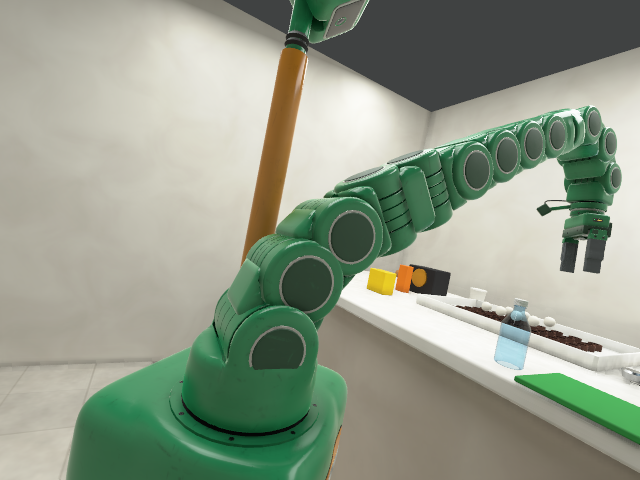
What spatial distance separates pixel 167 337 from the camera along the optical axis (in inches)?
86.13

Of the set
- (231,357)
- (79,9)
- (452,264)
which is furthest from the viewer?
(452,264)

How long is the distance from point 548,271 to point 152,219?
2.664 m

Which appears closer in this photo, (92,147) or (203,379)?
(203,379)

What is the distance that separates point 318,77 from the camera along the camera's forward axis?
2.526 metres

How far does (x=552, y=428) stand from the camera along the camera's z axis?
687mm

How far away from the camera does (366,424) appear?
1.182m

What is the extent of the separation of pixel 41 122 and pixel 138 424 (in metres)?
2.150

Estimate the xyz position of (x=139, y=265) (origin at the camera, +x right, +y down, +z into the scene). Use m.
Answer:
(-1.203, 0.170, 2.054)

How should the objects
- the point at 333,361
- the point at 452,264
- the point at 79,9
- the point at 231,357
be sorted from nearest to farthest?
the point at 231,357 < the point at 333,361 < the point at 79,9 < the point at 452,264

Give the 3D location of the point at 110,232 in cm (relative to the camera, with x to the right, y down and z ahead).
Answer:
(-132.9, -4.8, 195.5)

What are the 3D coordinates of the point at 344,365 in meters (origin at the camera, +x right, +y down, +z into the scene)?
(0.108, 0.551, 1.353)

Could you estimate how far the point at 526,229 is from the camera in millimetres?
2209

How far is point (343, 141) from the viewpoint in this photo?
270.8cm

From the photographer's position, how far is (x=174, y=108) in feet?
6.728

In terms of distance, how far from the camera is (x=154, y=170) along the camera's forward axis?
2034 mm

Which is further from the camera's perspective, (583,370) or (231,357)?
(583,370)

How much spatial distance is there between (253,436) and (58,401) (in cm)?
188.5

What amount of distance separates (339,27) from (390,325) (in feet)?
2.888

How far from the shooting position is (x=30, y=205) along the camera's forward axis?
1.757 m

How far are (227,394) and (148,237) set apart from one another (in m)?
2.035

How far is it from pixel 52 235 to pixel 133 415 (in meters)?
2.028

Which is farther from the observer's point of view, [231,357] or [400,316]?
[400,316]
